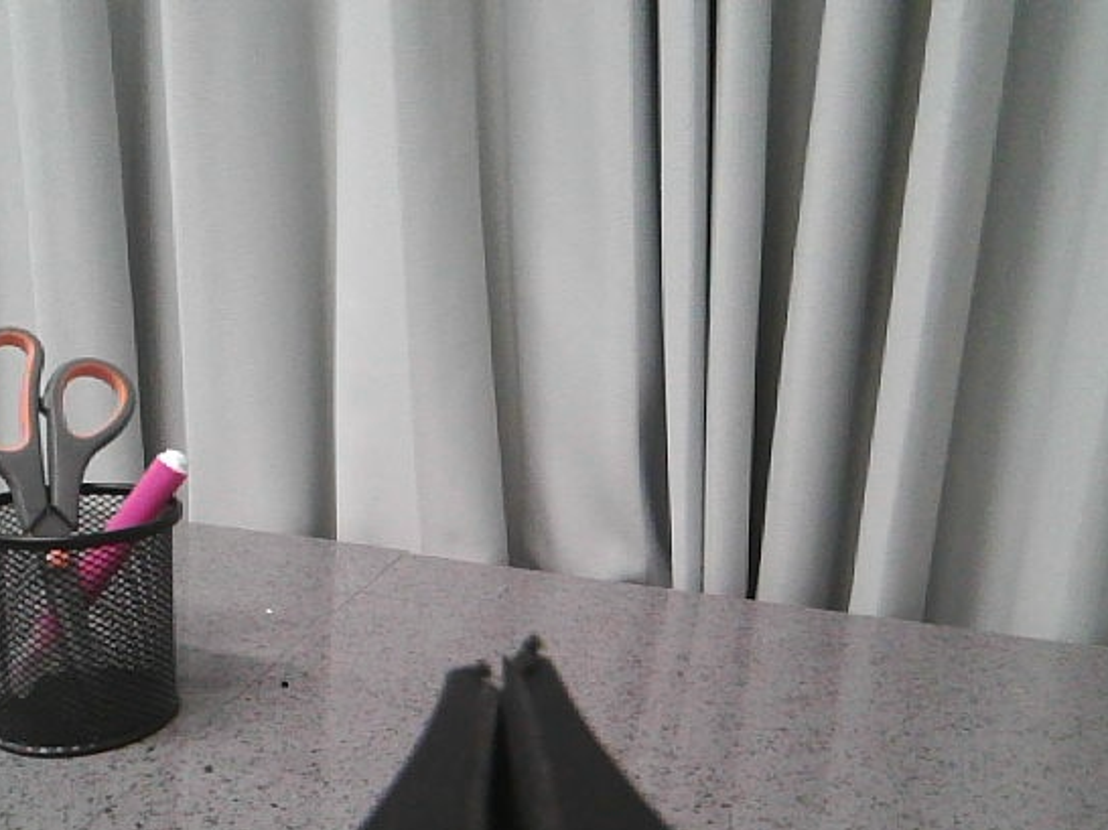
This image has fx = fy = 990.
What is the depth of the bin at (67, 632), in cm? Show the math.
Physical span ≈ 9.5 cm
Edges: (70, 536), (92, 752)
Apparent span = √((92 − 70)² + (752 − 536)²) = 217 px
Depth = focal length × physical span ÷ apparent span = 990 × 9.5 ÷ 217 = 43.3 cm
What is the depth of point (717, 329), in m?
0.642
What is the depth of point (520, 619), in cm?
59.7
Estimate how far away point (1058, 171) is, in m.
0.586
